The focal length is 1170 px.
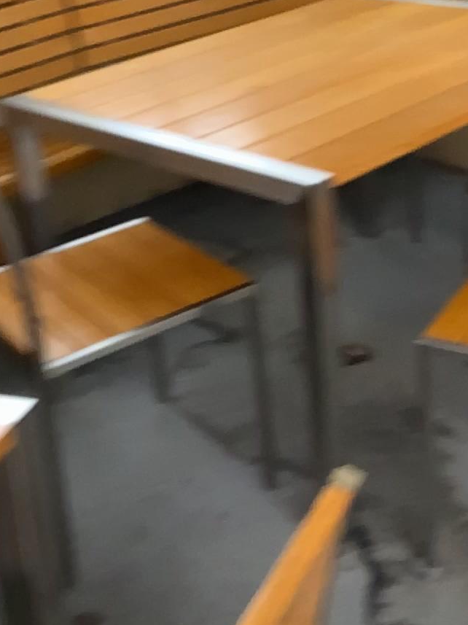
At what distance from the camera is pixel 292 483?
2466mm

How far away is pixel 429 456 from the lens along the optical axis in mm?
2480

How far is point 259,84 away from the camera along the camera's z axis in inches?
94.9

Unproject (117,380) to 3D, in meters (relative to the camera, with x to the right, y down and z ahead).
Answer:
(-0.28, 0.16, 2.87)

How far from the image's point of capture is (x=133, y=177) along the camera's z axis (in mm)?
3763

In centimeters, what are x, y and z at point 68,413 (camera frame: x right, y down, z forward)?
(-37, 22, 272)

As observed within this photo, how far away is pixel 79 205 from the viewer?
3622 millimetres

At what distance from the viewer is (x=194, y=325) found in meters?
3.10

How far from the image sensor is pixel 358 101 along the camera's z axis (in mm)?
2261

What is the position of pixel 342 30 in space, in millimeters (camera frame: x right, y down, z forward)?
(260, -677, 2764)

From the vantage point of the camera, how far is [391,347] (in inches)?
114

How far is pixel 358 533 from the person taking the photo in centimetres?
229
